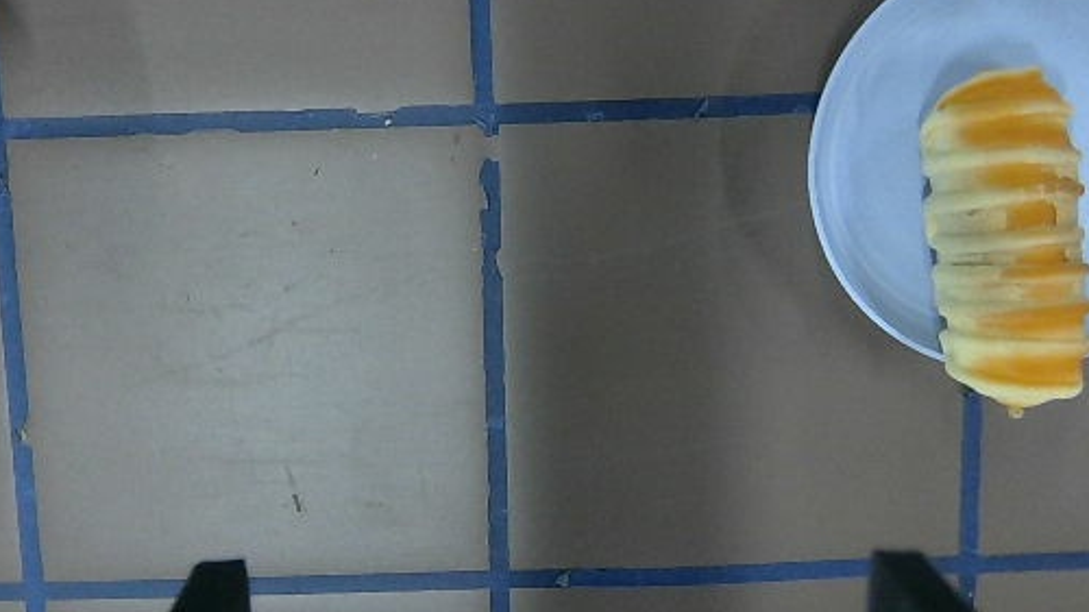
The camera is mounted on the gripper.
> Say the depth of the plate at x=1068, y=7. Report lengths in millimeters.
475 millimeters
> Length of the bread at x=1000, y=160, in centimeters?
15.4 centimeters
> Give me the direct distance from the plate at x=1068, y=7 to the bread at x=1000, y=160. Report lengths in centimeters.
9.4 centimeters
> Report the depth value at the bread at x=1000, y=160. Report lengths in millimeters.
444 millimeters
